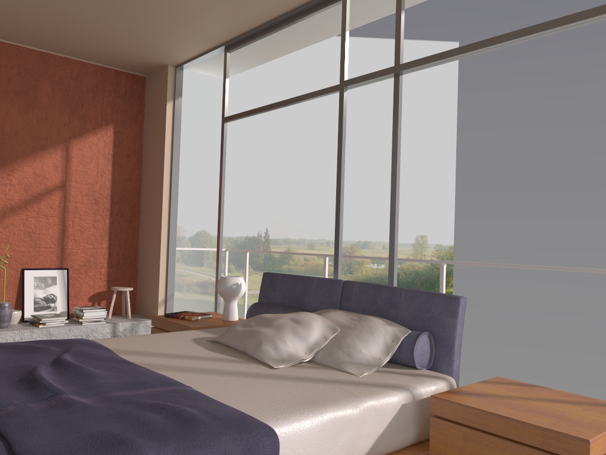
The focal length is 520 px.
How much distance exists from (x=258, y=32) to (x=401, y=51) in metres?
1.77

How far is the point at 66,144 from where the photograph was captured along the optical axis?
579cm

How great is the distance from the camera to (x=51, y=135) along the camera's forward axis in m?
5.68

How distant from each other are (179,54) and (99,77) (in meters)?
1.10

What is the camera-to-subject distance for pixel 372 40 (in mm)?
23256

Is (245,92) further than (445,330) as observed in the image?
Yes

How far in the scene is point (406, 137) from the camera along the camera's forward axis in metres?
23.2

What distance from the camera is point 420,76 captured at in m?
23.3

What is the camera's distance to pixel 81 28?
5.00 meters

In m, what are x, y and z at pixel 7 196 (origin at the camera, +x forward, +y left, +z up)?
(5.40, 3.04, 0.31)

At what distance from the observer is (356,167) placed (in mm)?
23061

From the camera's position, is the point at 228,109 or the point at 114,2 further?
the point at 228,109

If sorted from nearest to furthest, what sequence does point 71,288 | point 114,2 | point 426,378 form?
point 426,378
point 114,2
point 71,288

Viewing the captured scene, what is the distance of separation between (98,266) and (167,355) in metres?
3.65

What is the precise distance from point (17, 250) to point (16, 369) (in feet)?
12.0

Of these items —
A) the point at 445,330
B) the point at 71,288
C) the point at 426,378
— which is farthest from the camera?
the point at 71,288

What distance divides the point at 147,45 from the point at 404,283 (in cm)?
1908

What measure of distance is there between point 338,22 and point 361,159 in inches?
732

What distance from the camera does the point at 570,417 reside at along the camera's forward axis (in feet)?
6.47

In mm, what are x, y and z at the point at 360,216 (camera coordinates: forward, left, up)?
(23000, -2503, 480)

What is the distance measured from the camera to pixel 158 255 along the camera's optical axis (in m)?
5.92

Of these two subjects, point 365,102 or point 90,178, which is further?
point 365,102

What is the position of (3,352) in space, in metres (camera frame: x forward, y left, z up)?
(2.57, 1.47, -0.61)
